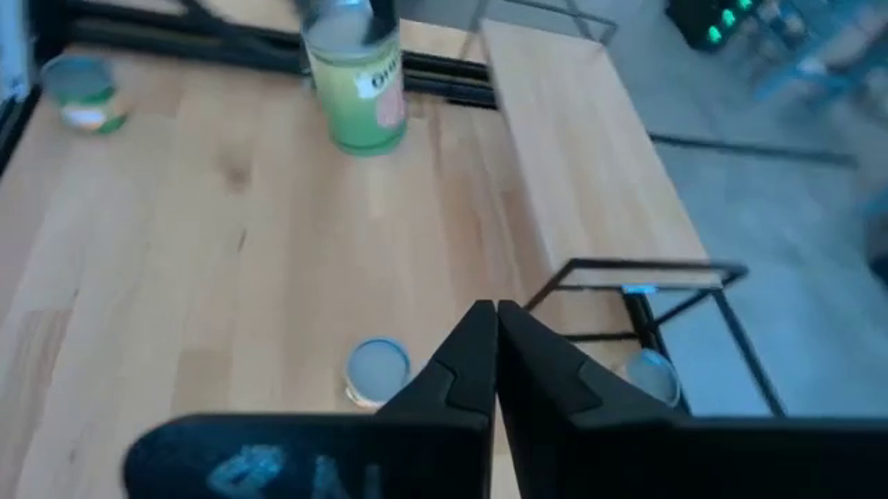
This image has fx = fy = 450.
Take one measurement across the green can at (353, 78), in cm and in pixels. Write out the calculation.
Physical size ≈ 10.4 cm
Opposite edges: (315, 85), (401, 70)
Size in the image = sqrt((401 - 315)^2 + (85 - 70)^2) = 87 px
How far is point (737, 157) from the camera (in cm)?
258.4
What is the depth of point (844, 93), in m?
3.427
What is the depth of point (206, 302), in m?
0.447
